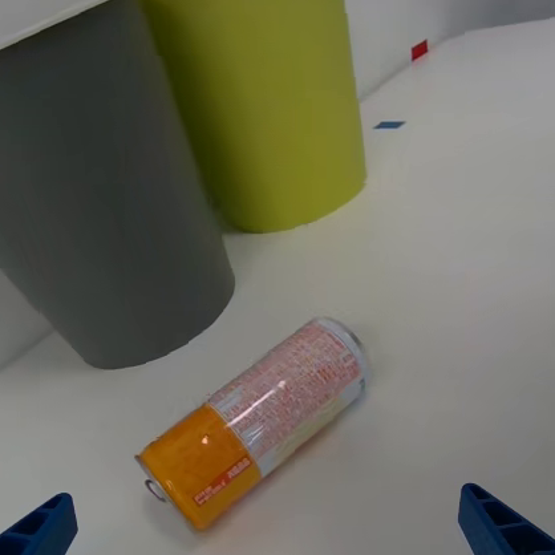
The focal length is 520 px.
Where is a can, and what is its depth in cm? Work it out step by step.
Location: (255, 422)
Edge pixels: (162, 500), (355, 336)
Size in pixels = sqrt((355 - 162)^2 + (500 - 336)^2) = 253 px
Real size: about 13.4 cm
Distance from the camera = focal length * real size / size in pixels = 520 * 13.4 / 253 = 27.5 cm
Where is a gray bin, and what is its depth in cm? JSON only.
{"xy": [94, 195], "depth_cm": 33.3}
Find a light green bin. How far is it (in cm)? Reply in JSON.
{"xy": [266, 86], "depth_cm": 42.3}
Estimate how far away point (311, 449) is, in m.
0.298
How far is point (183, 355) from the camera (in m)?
0.413
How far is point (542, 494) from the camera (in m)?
0.235
